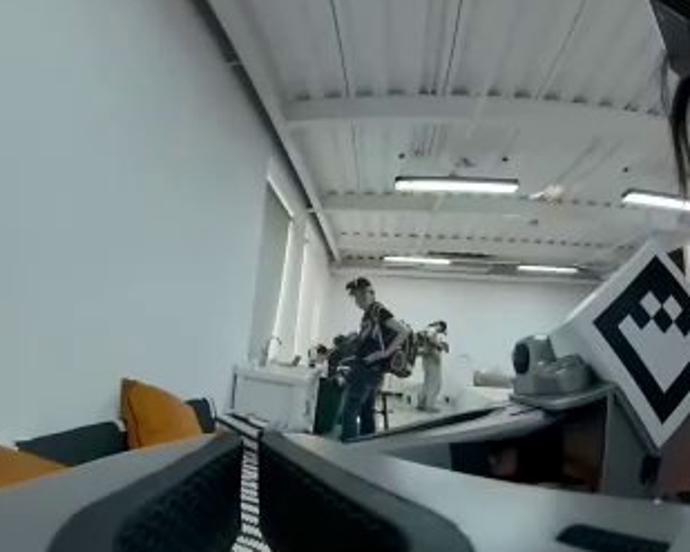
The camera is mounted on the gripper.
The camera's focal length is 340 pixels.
The camera sees the surface at <315, 94> at a depth of 8.1 feet.
Judging by eye, the surface at <374, 414> is 8.6 feet from the camera.
The estimated depth of the surface at <273, 267> from the camera is 11.9 feet.
